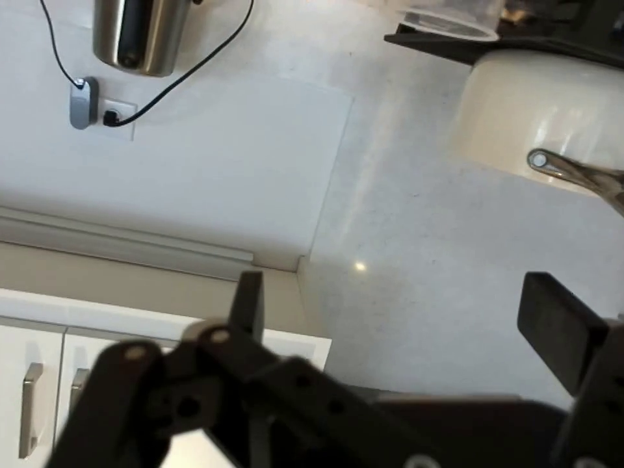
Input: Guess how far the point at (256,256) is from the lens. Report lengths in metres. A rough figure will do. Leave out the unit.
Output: 1.00
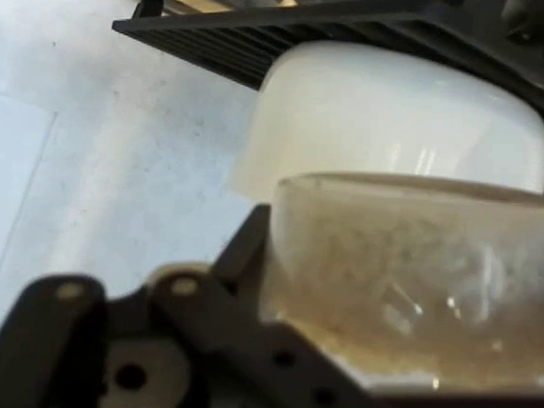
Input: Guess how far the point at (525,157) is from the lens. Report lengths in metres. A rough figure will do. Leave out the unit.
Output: 0.41
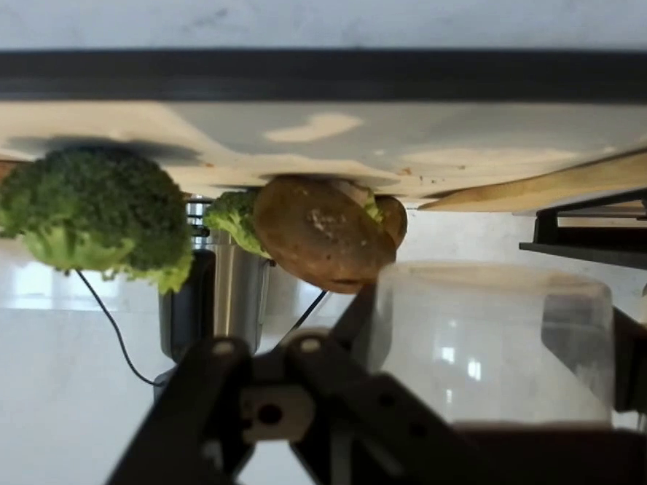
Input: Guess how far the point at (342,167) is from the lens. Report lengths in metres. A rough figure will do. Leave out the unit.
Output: 0.18
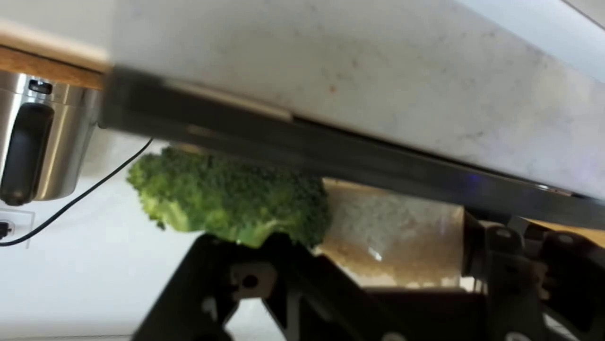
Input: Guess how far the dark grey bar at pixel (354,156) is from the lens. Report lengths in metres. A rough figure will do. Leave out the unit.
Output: 0.07
